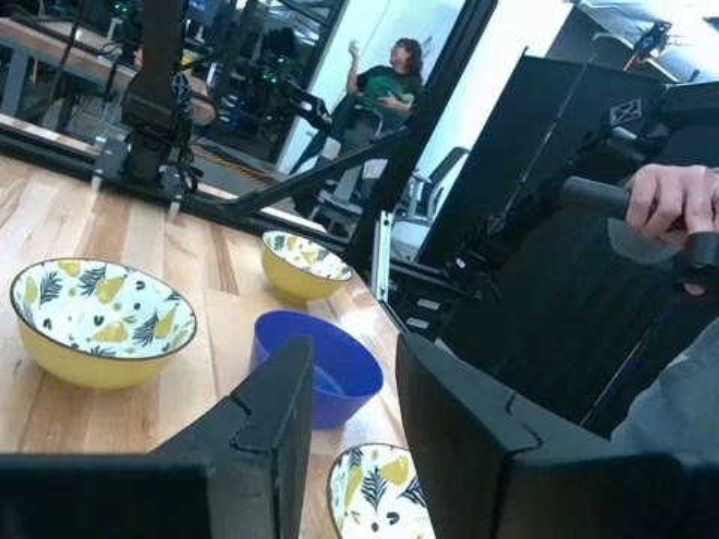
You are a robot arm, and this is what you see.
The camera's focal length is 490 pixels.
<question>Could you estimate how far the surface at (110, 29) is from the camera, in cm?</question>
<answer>214.5 centimetres</answer>
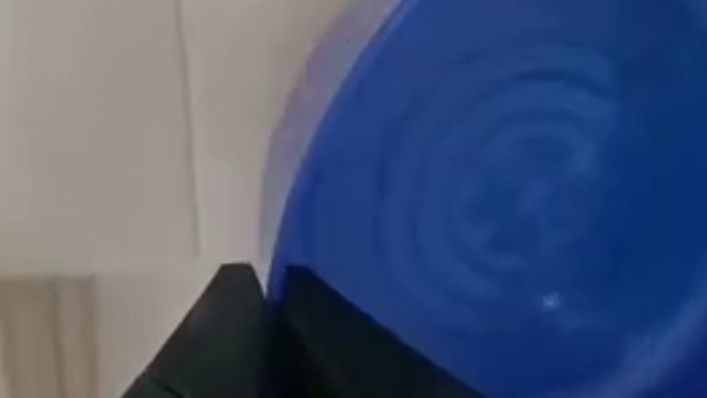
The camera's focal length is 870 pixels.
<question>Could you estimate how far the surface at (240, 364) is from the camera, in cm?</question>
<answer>7.8 centimetres</answer>
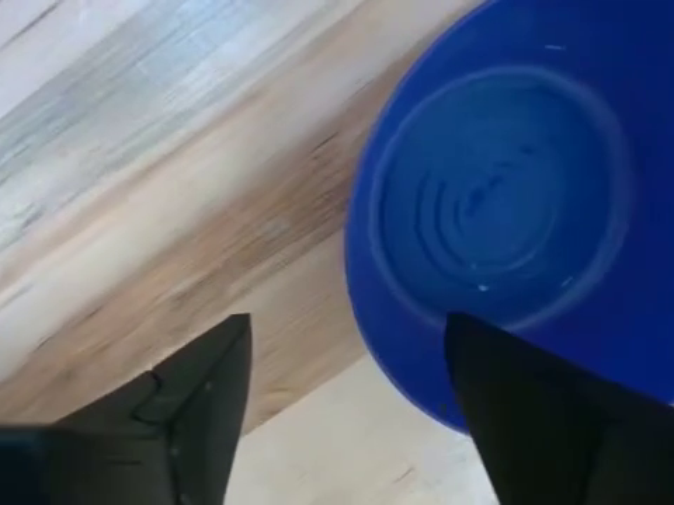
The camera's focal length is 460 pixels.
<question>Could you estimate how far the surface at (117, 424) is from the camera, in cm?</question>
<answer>5.5 centimetres</answer>
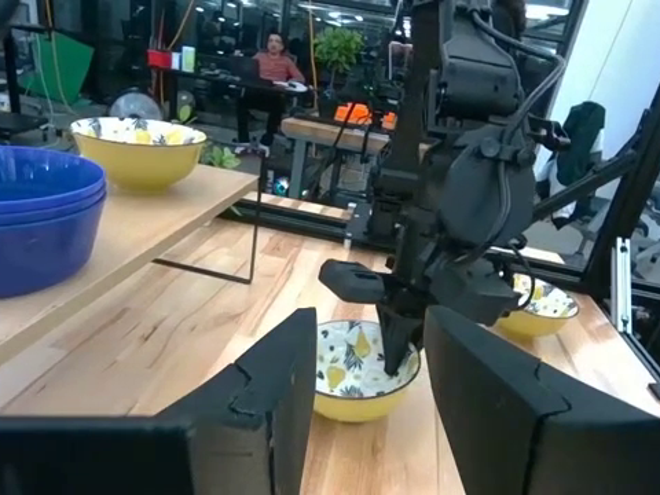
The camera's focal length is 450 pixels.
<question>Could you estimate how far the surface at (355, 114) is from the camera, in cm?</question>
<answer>226.8 centimetres</answer>
